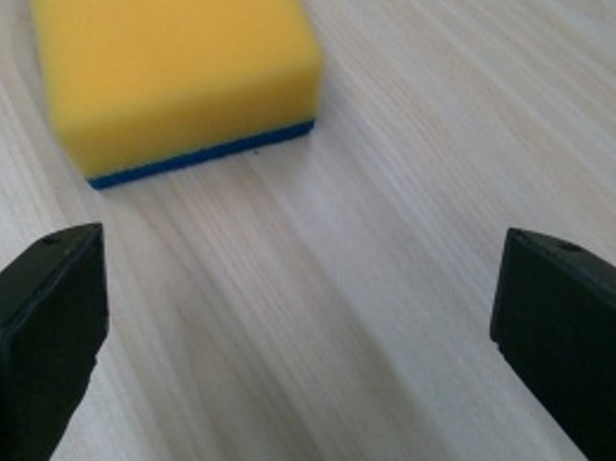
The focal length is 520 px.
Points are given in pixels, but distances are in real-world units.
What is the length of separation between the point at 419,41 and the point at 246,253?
0.093 m

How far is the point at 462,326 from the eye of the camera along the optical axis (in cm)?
14.6

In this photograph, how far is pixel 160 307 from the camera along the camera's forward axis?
0.139 meters

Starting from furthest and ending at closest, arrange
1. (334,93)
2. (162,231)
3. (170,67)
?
(334,93) → (162,231) → (170,67)

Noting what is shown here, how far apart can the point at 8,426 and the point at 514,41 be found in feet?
0.592

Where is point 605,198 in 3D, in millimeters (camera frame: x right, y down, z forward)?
(87, -10, 162)

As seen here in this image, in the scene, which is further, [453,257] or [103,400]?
[453,257]

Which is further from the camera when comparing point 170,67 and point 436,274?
point 436,274

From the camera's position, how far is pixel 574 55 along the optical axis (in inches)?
7.01

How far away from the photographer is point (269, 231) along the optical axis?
0.149 meters

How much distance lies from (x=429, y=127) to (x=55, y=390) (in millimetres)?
132

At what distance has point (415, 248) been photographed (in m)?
0.152

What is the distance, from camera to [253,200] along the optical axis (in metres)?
0.152

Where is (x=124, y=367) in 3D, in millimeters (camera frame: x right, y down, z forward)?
(-48, 36, 133)

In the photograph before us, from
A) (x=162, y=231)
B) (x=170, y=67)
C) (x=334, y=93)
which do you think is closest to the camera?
(x=170, y=67)

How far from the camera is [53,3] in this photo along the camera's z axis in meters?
0.128

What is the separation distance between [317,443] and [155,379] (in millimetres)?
44

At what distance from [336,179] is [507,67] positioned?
0.070 m

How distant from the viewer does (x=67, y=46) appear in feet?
0.406

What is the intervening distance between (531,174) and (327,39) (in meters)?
0.077

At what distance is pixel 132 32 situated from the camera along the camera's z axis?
0.127 m

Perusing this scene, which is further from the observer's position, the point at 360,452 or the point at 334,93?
the point at 334,93

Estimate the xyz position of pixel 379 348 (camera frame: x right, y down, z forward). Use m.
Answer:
(0.018, 0.031, 0.142)
